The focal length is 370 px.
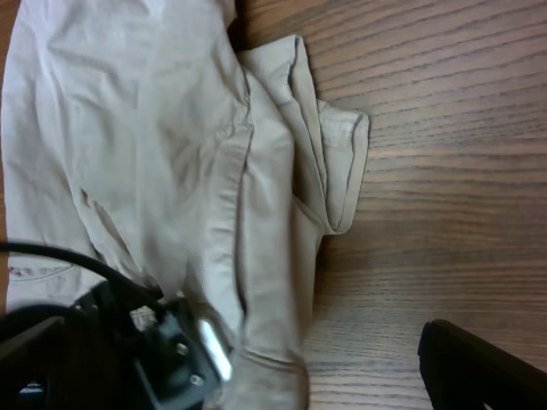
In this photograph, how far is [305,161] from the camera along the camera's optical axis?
0.29 meters

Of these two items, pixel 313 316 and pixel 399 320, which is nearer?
pixel 399 320

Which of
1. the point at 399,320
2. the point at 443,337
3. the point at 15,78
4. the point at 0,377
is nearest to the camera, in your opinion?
the point at 0,377

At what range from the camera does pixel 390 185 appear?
277mm

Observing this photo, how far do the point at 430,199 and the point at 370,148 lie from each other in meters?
0.06

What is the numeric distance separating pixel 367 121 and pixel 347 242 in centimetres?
9.3

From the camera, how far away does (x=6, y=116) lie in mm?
376

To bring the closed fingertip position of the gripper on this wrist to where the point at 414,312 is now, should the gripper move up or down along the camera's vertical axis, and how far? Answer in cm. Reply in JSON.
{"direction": "down", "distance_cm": 4.5}

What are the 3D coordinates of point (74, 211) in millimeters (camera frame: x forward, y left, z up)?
(374, 209, -7)

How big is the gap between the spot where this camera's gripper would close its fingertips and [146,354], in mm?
161

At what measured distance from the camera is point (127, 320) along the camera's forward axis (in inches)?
9.72

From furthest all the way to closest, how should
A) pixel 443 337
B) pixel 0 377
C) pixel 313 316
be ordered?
pixel 313 316
pixel 443 337
pixel 0 377

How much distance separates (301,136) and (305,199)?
0.164ft

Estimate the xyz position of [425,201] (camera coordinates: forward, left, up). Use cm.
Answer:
(27.0, -10.7, 0.3)

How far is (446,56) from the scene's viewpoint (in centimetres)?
25.5

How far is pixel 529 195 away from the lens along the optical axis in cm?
24.8

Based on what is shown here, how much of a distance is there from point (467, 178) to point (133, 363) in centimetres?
25.1

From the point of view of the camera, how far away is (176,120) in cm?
29.1

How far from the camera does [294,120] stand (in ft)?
0.96

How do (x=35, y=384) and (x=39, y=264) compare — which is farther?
(x=39, y=264)

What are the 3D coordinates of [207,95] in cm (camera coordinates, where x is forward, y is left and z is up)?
(28.1, 5.1, 8.5)

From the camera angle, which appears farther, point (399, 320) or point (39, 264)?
point (39, 264)

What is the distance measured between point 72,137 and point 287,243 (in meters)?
0.25

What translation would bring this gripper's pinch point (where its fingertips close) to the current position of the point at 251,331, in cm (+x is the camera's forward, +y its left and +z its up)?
(14.1, 0.7, -4.7)

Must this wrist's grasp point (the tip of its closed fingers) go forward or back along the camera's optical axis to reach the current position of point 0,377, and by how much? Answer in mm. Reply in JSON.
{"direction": "back", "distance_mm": 30}

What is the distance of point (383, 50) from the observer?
26.8cm

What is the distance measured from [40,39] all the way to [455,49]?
1.235ft
